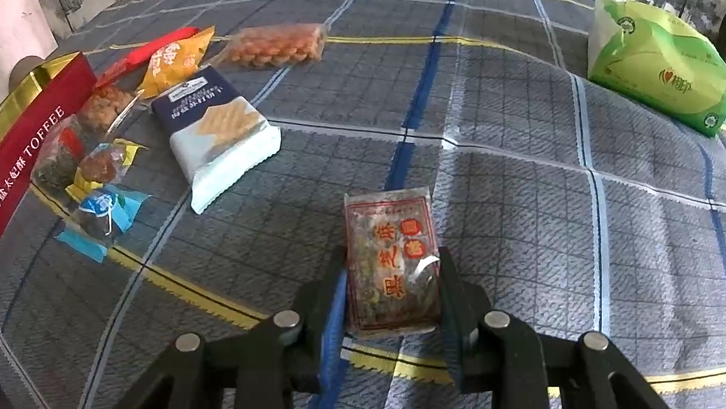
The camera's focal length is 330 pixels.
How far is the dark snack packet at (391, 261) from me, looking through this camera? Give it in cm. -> 10.4 centimetres.
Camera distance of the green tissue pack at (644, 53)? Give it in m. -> 0.178 metres.
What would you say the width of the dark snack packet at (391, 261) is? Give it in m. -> 0.030 metres.
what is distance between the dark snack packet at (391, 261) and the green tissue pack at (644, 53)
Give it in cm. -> 22.7 centimetres.
